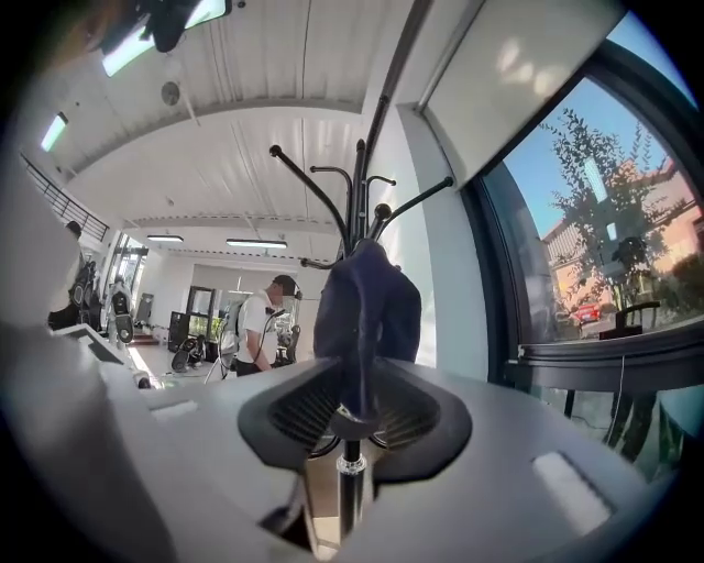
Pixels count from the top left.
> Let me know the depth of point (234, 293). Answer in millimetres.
3927 mm
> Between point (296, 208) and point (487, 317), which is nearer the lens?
point (487, 317)
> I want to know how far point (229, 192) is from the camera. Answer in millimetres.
1842 mm
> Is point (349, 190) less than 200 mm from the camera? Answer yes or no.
no
